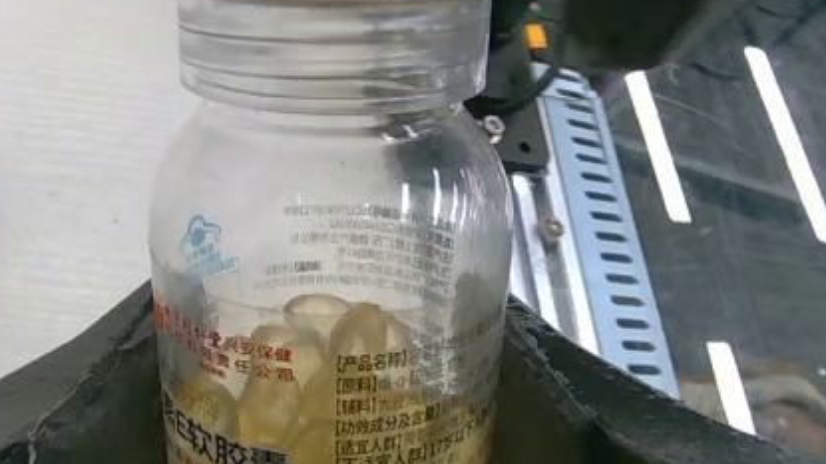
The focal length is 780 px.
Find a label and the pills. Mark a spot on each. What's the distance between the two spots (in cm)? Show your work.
Label: pixel (291, 403), depth ~ 9.3 cm
Pills: pixel (313, 371), depth ~ 9.2 cm
Offset in the image plane ~ 0.5 cm
Depth offset = 9.3 - 9.2 = 0.1 cm
Distance = sqrt(offset in the image plane**2 + depth offset**2) = sqrt(0.5**2 + 0.1**2) = 0.5 cm
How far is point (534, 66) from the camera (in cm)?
41.0
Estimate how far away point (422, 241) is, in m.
0.093
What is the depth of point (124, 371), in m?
0.096
